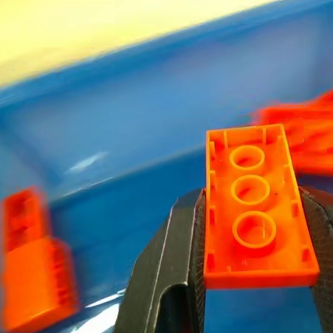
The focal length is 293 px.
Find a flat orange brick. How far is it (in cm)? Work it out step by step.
Position in the image: (257, 208)
Edge pixels: (206, 207), (302, 204)
Span in the image = √((302 − 206)² + (207 − 204)²) = 96 px
Actual span ≈ 2.8 cm
Distance from the camera = focal length × actual span / span in the image = 293 × 2.8 / 96 = 8.5 cm
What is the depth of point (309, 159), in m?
0.125
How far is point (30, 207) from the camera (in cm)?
14.2
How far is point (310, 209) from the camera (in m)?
0.081
